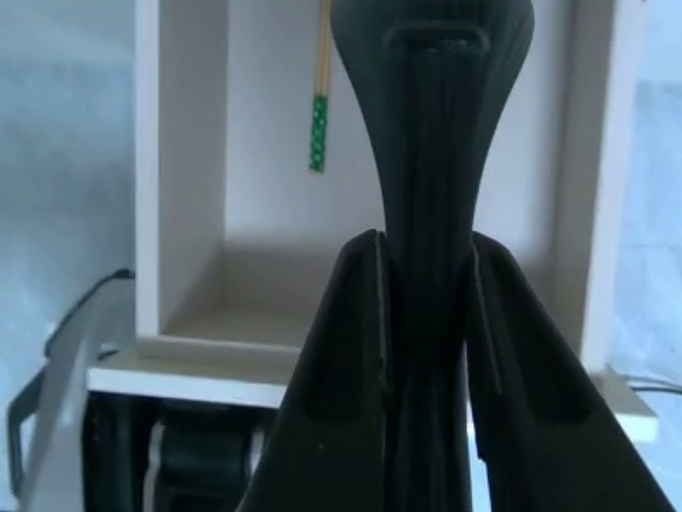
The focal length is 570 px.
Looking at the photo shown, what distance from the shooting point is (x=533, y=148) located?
1.687 ft

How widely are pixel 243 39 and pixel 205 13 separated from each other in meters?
0.05

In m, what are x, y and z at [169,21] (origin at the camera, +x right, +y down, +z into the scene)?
(-0.135, -0.185, 0.460)

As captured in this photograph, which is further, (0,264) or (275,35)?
(0,264)

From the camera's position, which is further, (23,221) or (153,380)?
(23,221)

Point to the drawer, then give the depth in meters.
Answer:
[184, 160], 0.499 meters

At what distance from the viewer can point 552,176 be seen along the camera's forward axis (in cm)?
51.0

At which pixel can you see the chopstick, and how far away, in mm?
(320,58), 542 mm

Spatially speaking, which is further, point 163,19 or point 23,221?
point 23,221

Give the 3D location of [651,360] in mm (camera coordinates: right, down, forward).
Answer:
(513, 172, 894)

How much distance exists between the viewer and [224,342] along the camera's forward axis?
45.4 centimetres

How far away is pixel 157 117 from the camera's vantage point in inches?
18.04

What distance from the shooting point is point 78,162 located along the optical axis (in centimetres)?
98.3

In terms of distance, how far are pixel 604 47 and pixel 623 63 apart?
0.089ft

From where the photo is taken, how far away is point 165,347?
45.5cm

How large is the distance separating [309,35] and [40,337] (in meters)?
0.81

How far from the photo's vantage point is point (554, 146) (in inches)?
19.96

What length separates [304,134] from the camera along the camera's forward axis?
55.8 cm

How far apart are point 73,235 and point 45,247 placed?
0.198 feet
